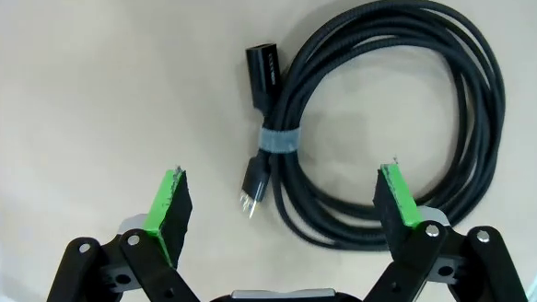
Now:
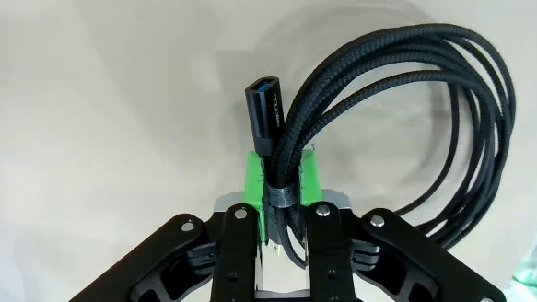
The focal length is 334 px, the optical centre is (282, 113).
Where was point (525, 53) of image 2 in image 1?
[529, 61]
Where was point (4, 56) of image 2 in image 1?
[20, 17]
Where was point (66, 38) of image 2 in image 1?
[78, 4]
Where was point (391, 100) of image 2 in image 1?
[385, 95]
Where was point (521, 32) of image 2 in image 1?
[525, 38]
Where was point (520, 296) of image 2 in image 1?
out of view
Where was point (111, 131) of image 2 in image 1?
[105, 98]
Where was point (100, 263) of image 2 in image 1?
hidden
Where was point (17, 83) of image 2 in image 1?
[28, 43]
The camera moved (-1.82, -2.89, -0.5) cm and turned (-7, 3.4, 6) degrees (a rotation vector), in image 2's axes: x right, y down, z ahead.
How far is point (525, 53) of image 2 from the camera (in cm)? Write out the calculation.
Match in image 1: (529, 61)
Lens distortion: too large to triangulate
Depth by eye ≈ 16.9 cm
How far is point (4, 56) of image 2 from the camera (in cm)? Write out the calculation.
Match in image 1: (20, 17)
Lens distortion: too large to triangulate
Depth by eye ≈ 15.4 cm
